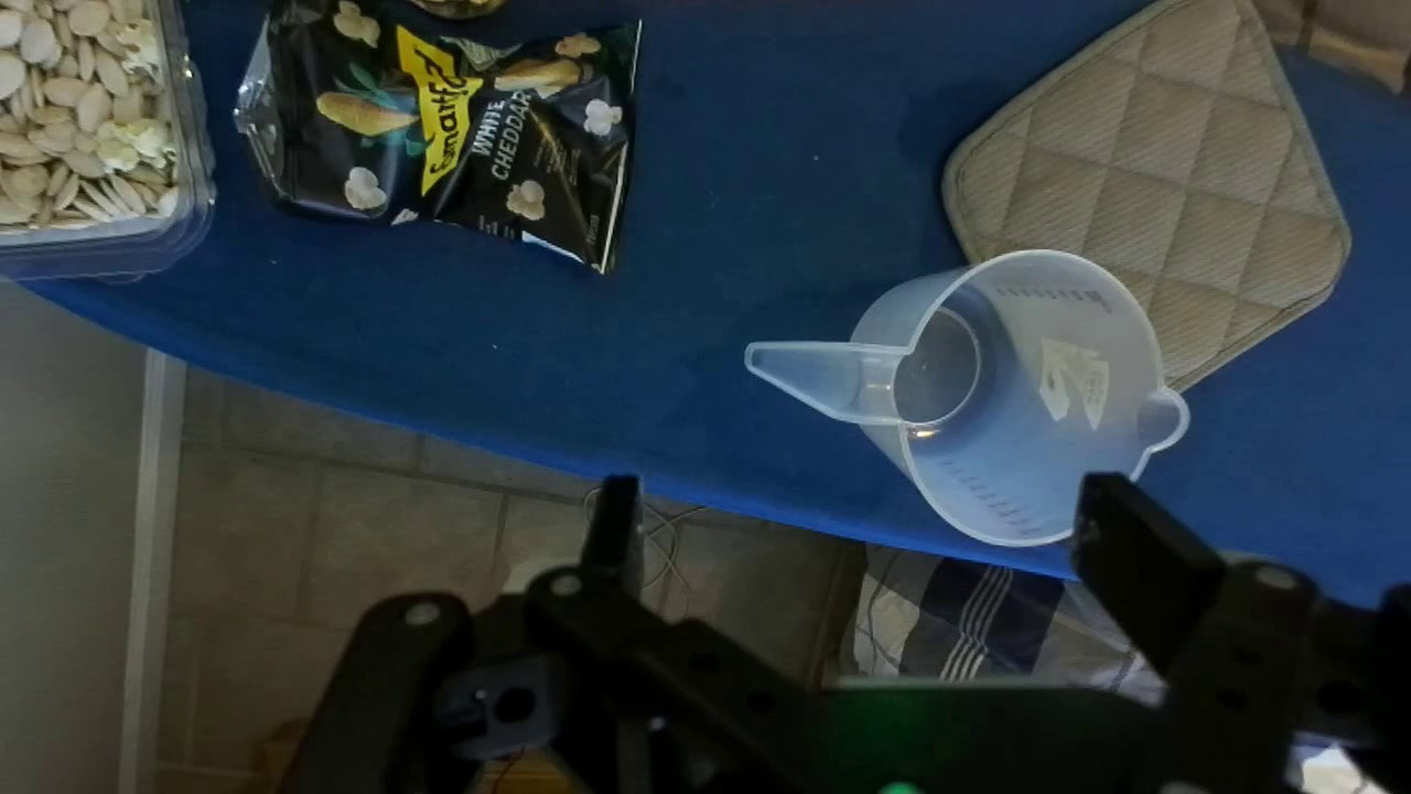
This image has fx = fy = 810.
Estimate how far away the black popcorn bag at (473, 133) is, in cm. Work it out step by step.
Physical size ~ 18.1 cm
Opposite edges: (236, 111), (628, 148)
Size in the image = sqrt((628 - 236)**2 + (148 - 111)**2) = 394 px
Depth = focal length * physical size / size in the image = 810 * 18.1 / 394 = 37.2 cm
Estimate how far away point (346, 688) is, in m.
0.093
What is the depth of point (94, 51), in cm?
35.6
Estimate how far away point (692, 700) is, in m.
0.084
